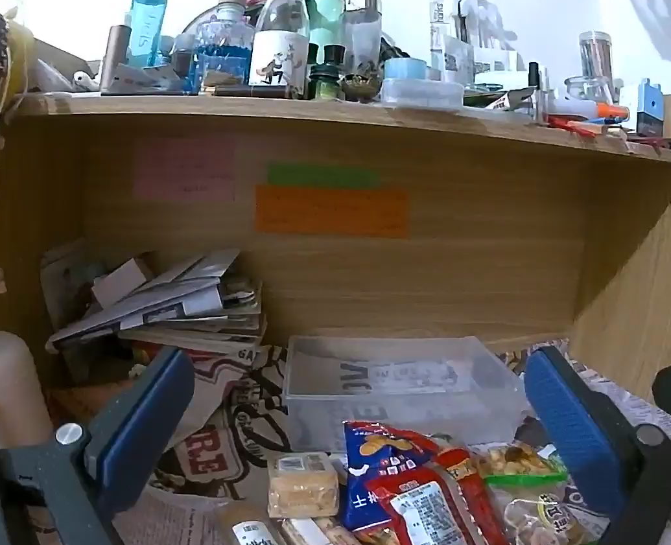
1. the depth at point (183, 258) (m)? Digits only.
0.523
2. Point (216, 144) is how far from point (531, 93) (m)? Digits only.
0.384
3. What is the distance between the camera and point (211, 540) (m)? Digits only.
0.256
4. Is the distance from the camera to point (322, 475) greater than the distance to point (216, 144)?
no
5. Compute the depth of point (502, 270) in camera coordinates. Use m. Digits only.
0.569
